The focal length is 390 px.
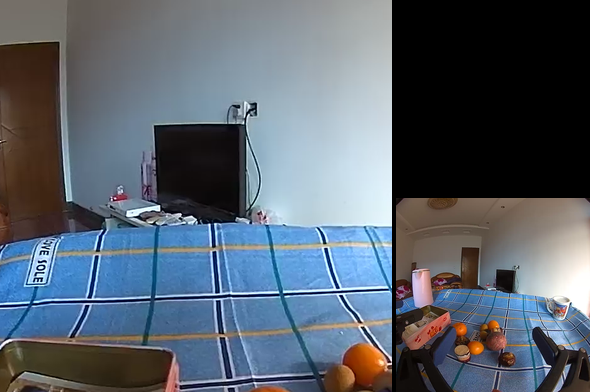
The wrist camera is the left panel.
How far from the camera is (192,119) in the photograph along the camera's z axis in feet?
7.653

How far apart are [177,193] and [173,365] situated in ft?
6.469

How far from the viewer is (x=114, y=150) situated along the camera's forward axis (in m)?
3.314

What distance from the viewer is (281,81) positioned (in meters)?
1.727

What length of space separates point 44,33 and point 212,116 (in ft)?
9.955

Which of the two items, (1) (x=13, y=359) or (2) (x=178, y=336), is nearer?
(1) (x=13, y=359)

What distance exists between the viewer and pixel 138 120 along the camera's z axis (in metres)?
2.887

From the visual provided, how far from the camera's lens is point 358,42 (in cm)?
136.1

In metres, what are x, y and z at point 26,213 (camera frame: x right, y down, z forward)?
(-1.992, 0.135, 4.231)

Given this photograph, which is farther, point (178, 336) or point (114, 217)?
point (114, 217)

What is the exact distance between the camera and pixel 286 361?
0.318 metres

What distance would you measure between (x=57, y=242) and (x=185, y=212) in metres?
1.630

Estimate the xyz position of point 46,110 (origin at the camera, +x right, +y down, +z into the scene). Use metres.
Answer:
(-1.732, -1.069, 4.244)

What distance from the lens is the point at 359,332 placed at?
36.1cm

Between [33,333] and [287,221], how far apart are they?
154.2cm

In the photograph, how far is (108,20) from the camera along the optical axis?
124.49 inches

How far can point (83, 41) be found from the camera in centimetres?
370.6

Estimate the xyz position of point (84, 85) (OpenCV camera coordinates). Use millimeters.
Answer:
(-1136, -1183, 3778)

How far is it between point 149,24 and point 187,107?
0.807 metres

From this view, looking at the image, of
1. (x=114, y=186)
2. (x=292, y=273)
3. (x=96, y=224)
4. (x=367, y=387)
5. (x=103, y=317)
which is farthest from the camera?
(x=96, y=224)

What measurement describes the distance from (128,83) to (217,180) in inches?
59.29

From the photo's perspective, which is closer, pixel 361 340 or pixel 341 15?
pixel 361 340

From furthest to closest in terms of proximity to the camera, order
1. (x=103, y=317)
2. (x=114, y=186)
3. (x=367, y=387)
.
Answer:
(x=114, y=186) > (x=103, y=317) > (x=367, y=387)
